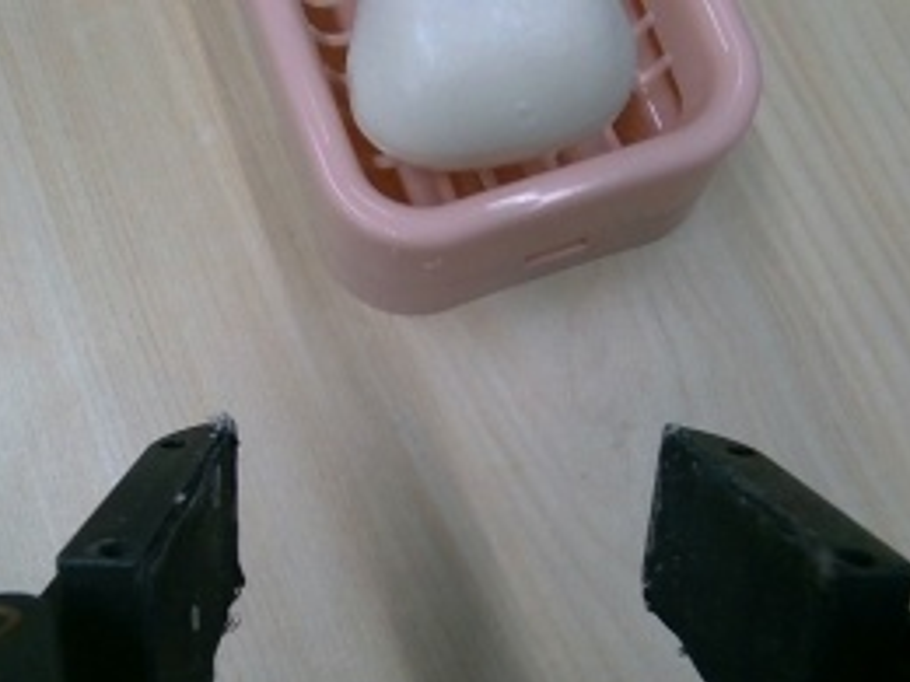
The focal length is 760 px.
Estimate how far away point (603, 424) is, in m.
0.161
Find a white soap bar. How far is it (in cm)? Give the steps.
Pixel: (491, 78)
Endpoints: (351, 85), (631, 85)
Apparent span = 631 − 351 = 280 px
Real span ≈ 4.8 cm
Distance from the camera = focal length × real span / apparent span = 760 × 4.8 / 280 = 13.0 cm
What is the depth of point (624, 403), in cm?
16.1
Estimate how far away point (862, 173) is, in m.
0.169
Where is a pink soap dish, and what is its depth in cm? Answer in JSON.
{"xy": [435, 236], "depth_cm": 13.4}
